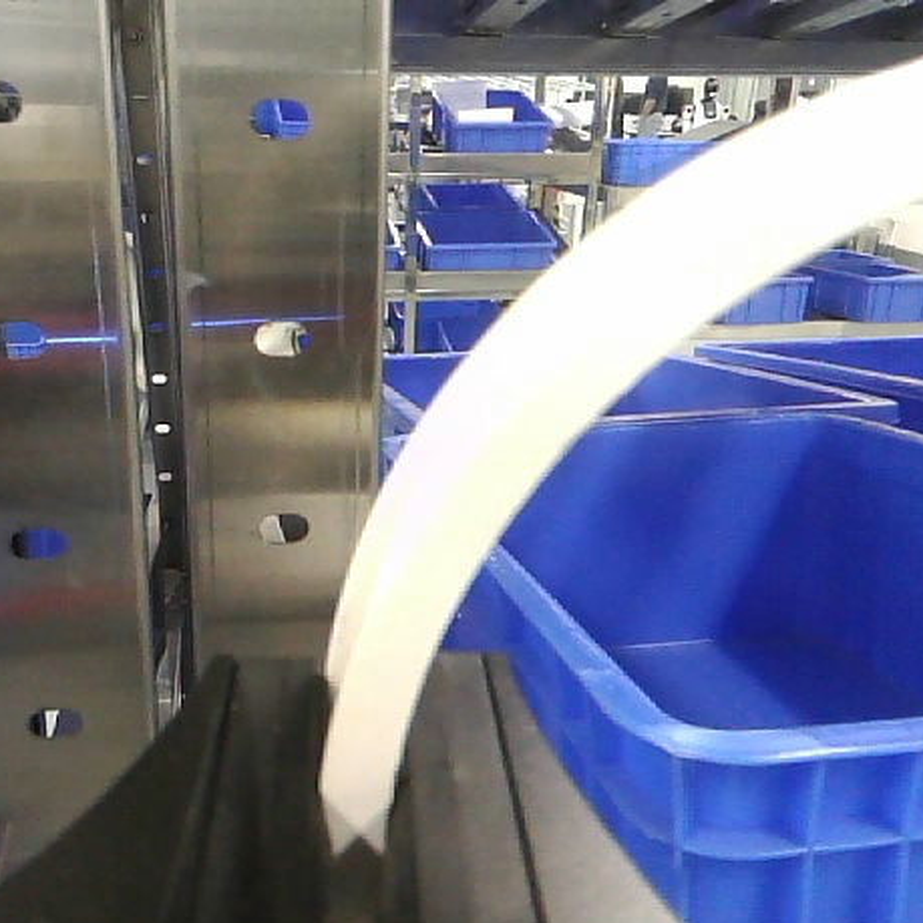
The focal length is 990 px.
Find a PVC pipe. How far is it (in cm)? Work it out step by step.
Pixel: (463, 465)
Edges: (334, 697), (916, 60)
Size in pixels = √((916 − 334)² + (697 − 60)²) = 863 px
Actual size ≈ 7.7 cm
Depth = focal length × actual size ÷ size in pixels = 990 × 7.7 ÷ 863 = 8.8 cm
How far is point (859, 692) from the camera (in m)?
0.60
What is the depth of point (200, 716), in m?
0.10
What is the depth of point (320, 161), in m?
0.21
